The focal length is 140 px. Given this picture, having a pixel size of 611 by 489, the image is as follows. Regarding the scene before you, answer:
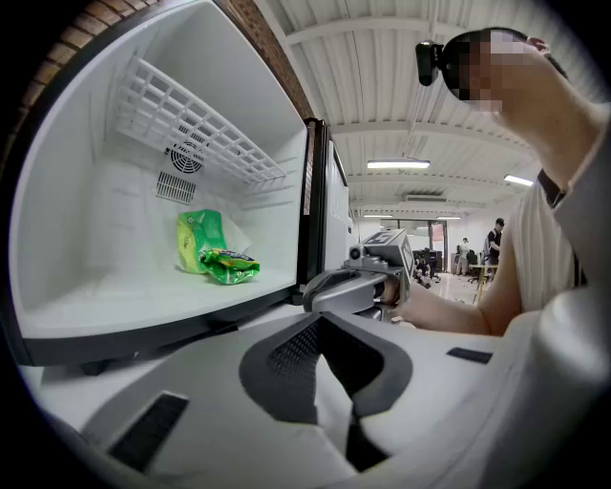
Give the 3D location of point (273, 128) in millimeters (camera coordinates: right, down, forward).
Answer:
(-104, -293, 314)

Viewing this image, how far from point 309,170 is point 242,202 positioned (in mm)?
202

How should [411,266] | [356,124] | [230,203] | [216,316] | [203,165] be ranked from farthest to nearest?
[356,124] > [230,203] > [203,165] > [411,266] > [216,316]

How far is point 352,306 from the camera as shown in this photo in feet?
0.439

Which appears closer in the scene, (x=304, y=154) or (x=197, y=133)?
(x=197, y=133)

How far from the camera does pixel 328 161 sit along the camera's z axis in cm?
34.0

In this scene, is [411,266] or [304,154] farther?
[304,154]

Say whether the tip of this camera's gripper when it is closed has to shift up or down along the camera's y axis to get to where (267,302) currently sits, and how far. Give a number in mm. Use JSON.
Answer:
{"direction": "down", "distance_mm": 50}

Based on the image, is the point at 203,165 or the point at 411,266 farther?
the point at 203,165

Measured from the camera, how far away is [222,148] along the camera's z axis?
0.702ft

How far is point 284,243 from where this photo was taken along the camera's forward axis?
312 mm

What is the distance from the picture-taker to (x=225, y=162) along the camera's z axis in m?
0.262

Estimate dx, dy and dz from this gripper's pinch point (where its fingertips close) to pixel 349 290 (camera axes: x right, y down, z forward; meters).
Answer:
(0.028, -0.003, 0.024)

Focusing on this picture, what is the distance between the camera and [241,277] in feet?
0.752

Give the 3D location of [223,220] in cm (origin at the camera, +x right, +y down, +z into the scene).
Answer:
(-22.0, -4.9, 31.9)

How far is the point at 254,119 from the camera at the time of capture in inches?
10.84

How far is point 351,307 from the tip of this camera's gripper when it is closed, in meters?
0.041

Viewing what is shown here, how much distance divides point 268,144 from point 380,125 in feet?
7.214

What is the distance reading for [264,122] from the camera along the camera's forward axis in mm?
291

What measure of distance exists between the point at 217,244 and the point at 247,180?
0.185 meters

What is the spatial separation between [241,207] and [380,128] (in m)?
2.312

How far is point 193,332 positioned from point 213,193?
1.030ft

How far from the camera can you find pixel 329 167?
1.125 feet

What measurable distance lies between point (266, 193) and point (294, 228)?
4.92 inches

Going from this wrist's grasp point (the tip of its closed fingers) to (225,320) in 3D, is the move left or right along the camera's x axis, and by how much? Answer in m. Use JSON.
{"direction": "left", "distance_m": 0.118}

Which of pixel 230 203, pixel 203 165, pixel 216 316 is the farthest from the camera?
pixel 230 203

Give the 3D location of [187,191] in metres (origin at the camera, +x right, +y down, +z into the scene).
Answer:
(-0.273, -0.106, 0.245)
